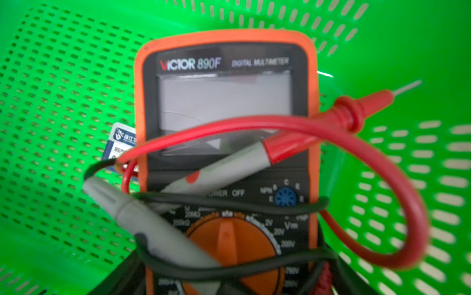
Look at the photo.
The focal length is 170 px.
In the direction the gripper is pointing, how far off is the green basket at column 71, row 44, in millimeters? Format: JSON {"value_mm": 142}
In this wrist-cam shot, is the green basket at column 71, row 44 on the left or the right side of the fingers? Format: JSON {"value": "left"}
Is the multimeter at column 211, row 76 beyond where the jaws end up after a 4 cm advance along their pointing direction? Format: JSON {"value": false}
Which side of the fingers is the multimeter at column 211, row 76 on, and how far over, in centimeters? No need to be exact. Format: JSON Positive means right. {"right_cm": -1}
